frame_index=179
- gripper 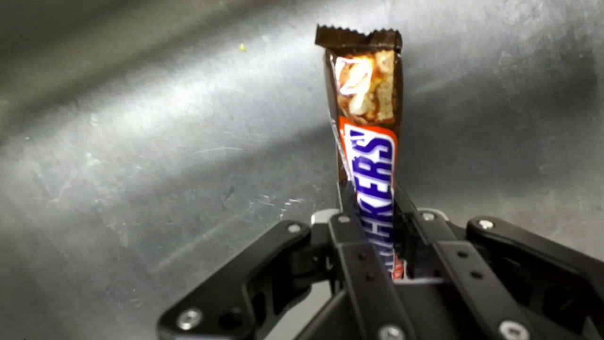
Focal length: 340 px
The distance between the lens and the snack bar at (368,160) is 0.14 m.
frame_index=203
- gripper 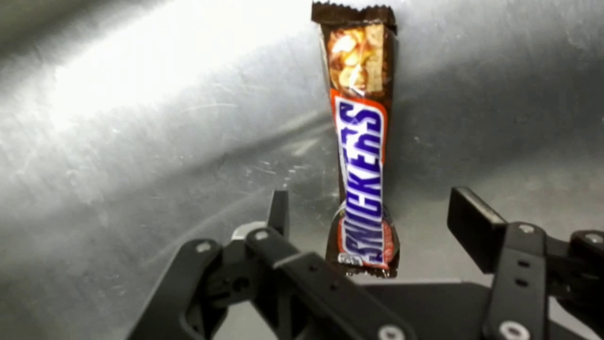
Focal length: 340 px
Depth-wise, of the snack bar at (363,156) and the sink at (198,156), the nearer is the snack bar.
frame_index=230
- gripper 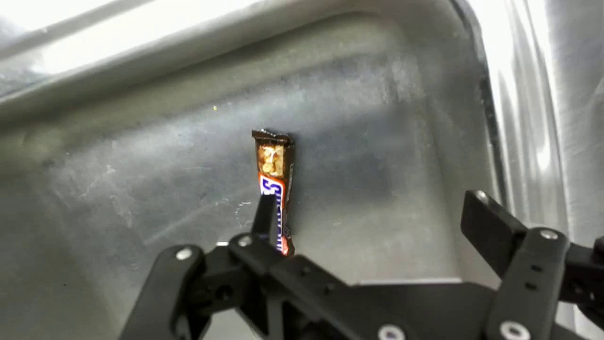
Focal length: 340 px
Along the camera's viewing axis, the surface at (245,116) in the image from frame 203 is 0.17 m out.
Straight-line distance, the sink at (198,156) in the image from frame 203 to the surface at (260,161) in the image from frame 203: 0.03 m.
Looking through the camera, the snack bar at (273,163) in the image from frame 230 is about 0.29 m away.
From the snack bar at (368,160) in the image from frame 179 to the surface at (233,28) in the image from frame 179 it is 0.11 m.
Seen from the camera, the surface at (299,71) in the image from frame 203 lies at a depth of 0.16 m.
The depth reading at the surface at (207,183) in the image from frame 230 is 0.33 m.
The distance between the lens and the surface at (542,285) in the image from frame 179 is 0.10 m.
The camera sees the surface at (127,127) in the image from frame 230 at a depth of 0.31 m.
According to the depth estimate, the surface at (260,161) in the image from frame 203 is 0.18 m from the camera.
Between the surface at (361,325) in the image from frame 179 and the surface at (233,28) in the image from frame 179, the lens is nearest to the surface at (361,325) in the image from frame 179.
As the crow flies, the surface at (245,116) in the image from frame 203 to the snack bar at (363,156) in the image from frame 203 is 0.07 m.
